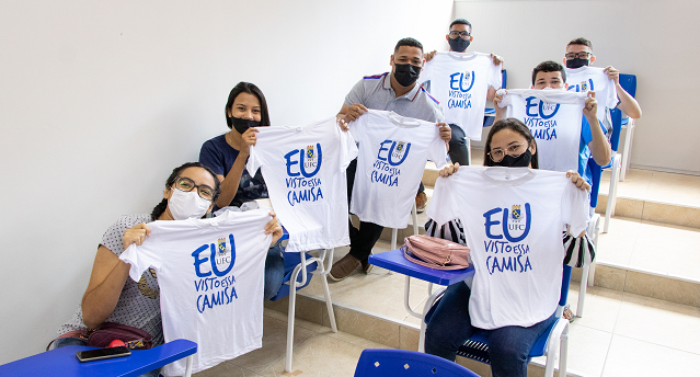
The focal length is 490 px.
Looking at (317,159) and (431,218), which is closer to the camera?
(431,218)

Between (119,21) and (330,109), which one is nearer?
(119,21)

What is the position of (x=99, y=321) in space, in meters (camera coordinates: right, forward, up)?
(-0.93, 1.81, -0.50)

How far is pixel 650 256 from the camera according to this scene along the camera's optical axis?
338 centimetres

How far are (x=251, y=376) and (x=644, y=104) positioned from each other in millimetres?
4925

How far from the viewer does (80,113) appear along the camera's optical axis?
232 centimetres

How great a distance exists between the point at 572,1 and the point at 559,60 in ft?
2.08

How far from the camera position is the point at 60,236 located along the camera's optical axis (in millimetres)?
2320

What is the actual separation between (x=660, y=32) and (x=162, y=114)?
499 cm

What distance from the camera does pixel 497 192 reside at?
6.73 ft

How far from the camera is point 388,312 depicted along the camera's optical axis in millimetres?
2928

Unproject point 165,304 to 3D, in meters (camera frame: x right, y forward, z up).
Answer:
(-0.68, 1.81, -0.43)

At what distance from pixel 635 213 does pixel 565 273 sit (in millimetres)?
2312

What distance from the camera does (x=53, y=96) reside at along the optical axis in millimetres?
2213

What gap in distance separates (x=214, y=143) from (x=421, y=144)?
1222 millimetres

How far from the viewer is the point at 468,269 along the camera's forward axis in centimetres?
196

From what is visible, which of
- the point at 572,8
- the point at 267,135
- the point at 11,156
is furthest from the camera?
the point at 572,8

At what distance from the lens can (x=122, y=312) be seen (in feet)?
6.17

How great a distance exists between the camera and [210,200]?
204cm

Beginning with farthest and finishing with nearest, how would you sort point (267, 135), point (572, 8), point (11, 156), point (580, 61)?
point (572, 8) > point (580, 61) > point (267, 135) > point (11, 156)

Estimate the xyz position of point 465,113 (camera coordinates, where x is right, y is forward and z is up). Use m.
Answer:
(0.97, 4.09, 0.63)

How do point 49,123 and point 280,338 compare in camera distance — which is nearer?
point 49,123

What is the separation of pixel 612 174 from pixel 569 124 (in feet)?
3.15
